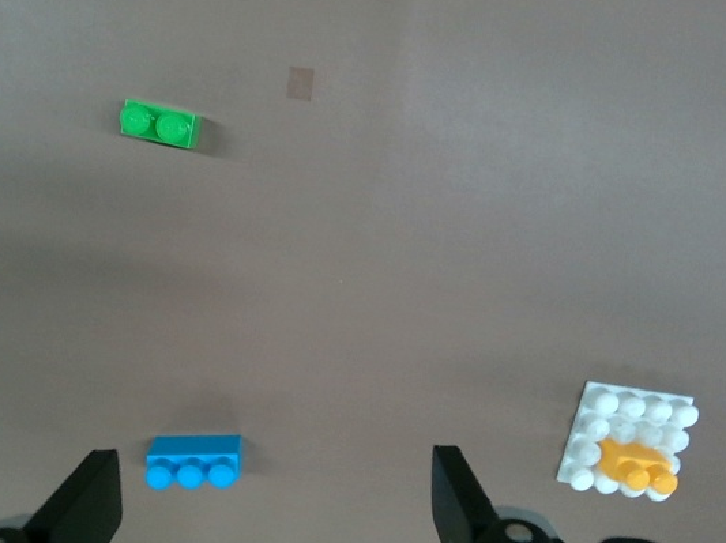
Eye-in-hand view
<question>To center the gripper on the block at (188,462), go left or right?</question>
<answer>Left.</answer>
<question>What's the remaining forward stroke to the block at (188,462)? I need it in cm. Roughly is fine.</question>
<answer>Around 37 centimetres.</answer>
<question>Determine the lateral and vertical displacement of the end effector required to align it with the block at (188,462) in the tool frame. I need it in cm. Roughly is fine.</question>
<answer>Left: 12 centimetres, down: 18 centimetres.</answer>
